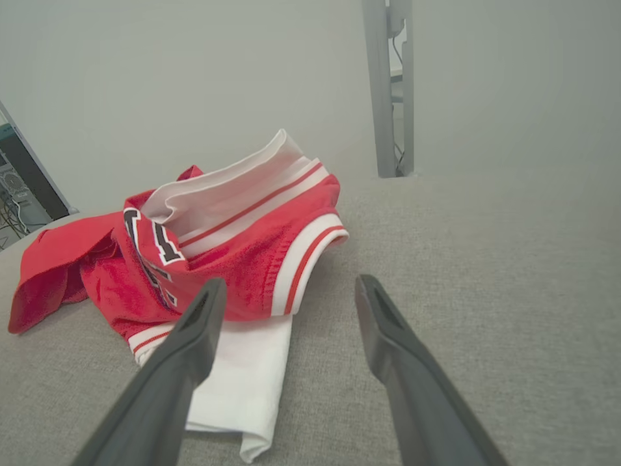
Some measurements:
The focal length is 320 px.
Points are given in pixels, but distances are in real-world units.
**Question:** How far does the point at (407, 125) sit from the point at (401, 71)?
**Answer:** Estimated: 97 millimeters.

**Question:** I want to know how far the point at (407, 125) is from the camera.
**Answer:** 613 millimeters.

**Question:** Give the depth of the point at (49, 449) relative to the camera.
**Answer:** Roughly 168 millimeters from the viewpoint.

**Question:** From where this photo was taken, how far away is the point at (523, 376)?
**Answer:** Estimated at 153 millimeters.

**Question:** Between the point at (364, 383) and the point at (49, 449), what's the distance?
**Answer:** My estimate is 183 millimeters.

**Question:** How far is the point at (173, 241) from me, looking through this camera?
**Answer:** Roughly 187 millimeters from the viewpoint.

